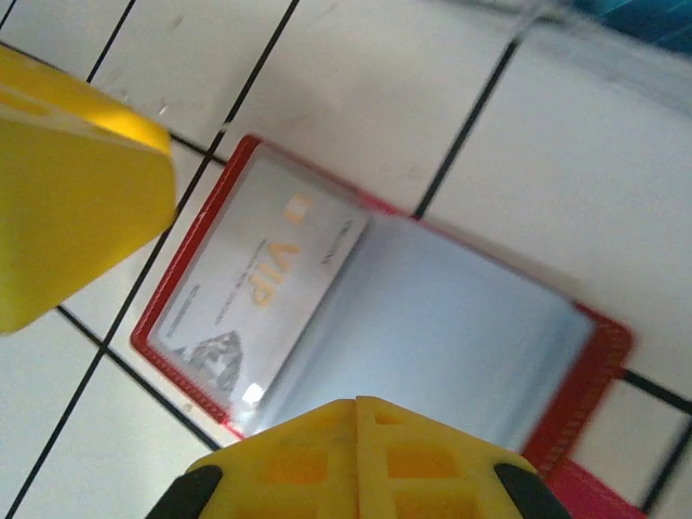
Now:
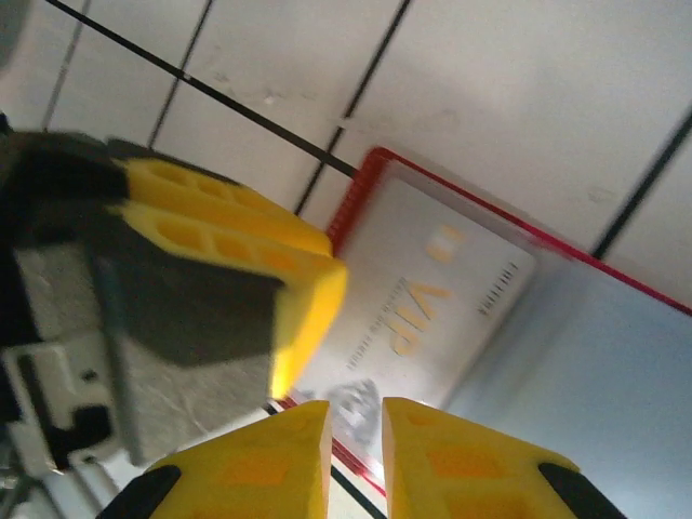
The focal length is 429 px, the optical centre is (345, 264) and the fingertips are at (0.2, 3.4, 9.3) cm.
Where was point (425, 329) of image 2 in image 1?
[280, 281]
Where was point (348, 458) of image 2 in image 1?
[213, 410]
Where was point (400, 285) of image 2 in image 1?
[262, 246]
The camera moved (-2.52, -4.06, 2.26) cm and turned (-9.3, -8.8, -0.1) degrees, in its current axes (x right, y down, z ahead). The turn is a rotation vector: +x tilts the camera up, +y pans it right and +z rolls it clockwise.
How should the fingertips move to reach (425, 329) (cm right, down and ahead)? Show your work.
Match in image 1: (280, 281)
Lens distortion: small
Corrected for the turn = (280, 281) rotated by (9.3, 8.8, 0.1) degrees = (346, 211)
Disparity in y = 211 − 329 = -118 px
Pixels from centre = 211 − 264 = -53 px
Depth = (focal length × move down − pixels from centre × move ahead) / disparity = (429 × (-4.06) − (-53) × 2.26) / (-118) = (-1741.74 − (-119.78)) / (-118) = -1621.96 / (-118) = 13.7 cm
Right of the camera = (x − centre x) × depth / focal length = (425 − 345) × 13.7 / 429 = 2.6 cm
Down from the camera = (y − centre y) × depth / focal length = (329 − 264) × 13.7 / 429 = 2.1 cm
Offset = (right, down, depth) − fingertips = (2.6, 2.1, 13.7) − (0.2, 3.4, 9.3) = (2.4, -1.3, 4.4) cm
If I closed now, would that point be between the fingertips? no
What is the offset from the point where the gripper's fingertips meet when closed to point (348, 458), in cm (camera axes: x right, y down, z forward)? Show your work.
Match in image 1: (213, 410)
Lens distortion: small
Corrected for the turn = (213, 410) rotated by (9.3, 8.8, 0.1) degrees = (286, 332)
Disparity in y = 332 − 458 = -126 px
Pixels from centre = 332 − 264 = 68 px
Depth = (focal length × move down − pixels from centre × move ahead) / disparity = (429 × (-4.06) − 68 × 2.26) / (-126) = (-1741.74 − 153.68) / (-126) = -1895.42 / (-126) = 15.0 cm
Right of the camera = (x − centre x) × depth / focal length = (348 − 345) × 15.0 / 429 = 0.1 cm
Down from the camera = (y − centre y) × depth / focal length = (458 − 264) × 15.0 / 429 = 6.8 cm
Offset = (right, down, depth) − fingertips = (0.1, 6.8, 15.0) − (0.2, 3.4, 9.3) = (-0.1, 3.4, 5.7) cm
If I closed now, would that point be between the fingertips? no
